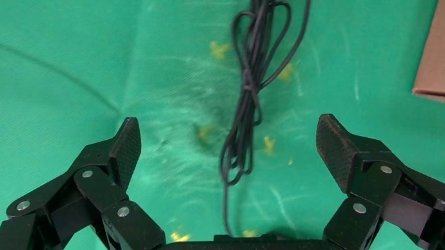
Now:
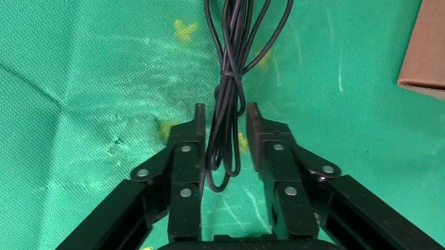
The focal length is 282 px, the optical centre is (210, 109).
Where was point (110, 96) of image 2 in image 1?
[158, 106]
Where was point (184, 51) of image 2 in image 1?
[219, 67]
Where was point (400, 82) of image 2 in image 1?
[415, 91]
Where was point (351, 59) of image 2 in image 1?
[366, 71]
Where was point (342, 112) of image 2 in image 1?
[359, 119]
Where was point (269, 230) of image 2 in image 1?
[293, 226]
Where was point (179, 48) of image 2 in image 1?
[214, 64]
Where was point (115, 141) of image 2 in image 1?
[162, 142]
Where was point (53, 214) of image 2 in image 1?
hidden
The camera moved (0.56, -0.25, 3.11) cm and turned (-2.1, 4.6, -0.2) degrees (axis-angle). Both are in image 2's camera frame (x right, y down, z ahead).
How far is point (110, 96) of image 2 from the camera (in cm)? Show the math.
Same point in image 1: (158, 106)
Lens distortion: small
Without the rotation = (158, 106) rotated by (2.1, -4.6, 0.2) degrees = (134, 95)
Disparity in x = 134 - 110 = 24 px
Pixels from centre = 134 - 210 = -76 px
Depth = (focal length · move right - pixels from centre · move ahead) / disparity = (282 · 0.56 - (-76) · 3.11) / 24 = (157.92 - (-236.36)) / 24 = 394.28 / 24 = 16.4 cm
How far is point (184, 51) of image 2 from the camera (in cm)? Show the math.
Same point in image 1: (219, 67)
Lens distortion: small
Without the rotation = (219, 67) rotated by (2.1, -4.6, 0.2) degrees = (196, 56)
Disparity in x = 196 - 184 = 12 px
Pixels from centre = 196 - 210 = -14 px
Depth = (focal length · move right - pixels from centre · move ahead) / disparity = (282 · 0.56 - (-14) · 3.11) / 12 = (157.92 - (-43.54)) / 12 = 201.46 / 12 = 16.8 cm
